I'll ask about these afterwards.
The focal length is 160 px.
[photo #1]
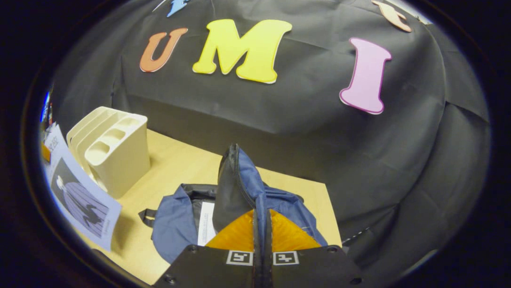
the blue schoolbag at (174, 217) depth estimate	278 mm
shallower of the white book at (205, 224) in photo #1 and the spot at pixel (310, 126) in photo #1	the white book at (205, 224) in photo #1
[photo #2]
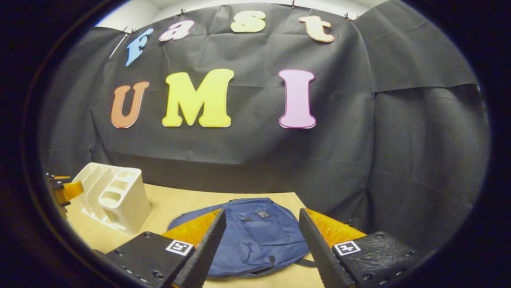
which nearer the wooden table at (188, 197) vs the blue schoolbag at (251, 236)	the blue schoolbag
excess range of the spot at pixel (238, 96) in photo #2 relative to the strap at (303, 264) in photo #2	390 mm
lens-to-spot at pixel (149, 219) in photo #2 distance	406 mm
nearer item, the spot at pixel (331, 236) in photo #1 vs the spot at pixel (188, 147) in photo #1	the spot at pixel (331, 236) in photo #1
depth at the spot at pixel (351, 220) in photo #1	540 mm
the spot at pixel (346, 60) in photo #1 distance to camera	364 mm
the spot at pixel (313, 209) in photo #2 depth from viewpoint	712 mm
